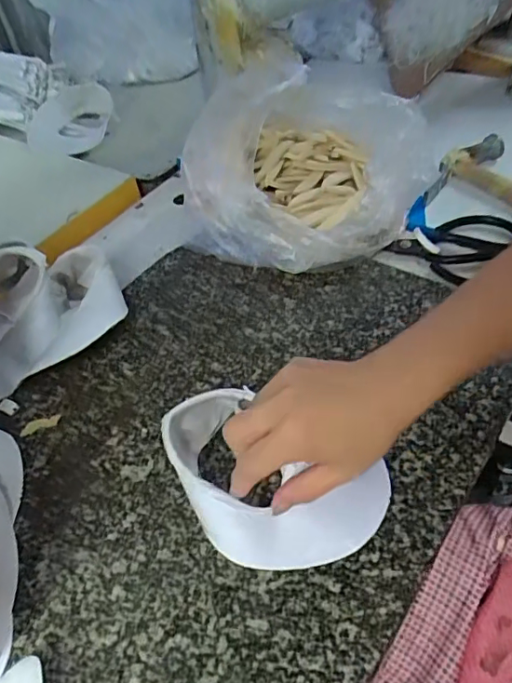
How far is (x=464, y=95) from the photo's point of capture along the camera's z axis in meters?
0.765

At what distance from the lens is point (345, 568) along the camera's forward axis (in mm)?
347

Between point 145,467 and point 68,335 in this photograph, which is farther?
point 68,335

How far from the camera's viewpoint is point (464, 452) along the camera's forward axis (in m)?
0.394

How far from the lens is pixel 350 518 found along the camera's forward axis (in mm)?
356

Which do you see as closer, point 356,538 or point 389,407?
point 389,407

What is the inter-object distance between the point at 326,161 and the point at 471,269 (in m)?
0.190

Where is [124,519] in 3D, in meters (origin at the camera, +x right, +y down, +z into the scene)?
(-0.096, 0.130, 0.387)

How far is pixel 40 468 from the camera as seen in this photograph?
0.425m

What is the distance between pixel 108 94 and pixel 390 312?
0.650 m

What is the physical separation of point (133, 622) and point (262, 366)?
220 millimetres

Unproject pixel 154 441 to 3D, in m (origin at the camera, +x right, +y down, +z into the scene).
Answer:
(-0.082, 0.081, 0.428)

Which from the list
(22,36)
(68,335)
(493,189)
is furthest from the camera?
(22,36)

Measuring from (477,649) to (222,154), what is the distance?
46.9 centimetres

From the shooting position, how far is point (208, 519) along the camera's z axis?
0.354 meters

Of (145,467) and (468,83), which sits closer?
(145,467)

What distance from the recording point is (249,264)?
53.8 centimetres

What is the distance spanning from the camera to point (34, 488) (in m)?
0.412

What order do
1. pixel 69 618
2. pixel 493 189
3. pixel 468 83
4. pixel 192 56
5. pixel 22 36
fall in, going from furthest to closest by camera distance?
1. pixel 22 36
2. pixel 192 56
3. pixel 468 83
4. pixel 493 189
5. pixel 69 618

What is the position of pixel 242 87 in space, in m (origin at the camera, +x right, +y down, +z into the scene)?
(-0.013, -0.241, 0.505)

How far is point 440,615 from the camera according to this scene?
17.12 inches

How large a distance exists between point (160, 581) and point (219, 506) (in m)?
0.065

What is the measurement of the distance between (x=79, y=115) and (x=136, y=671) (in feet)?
2.830
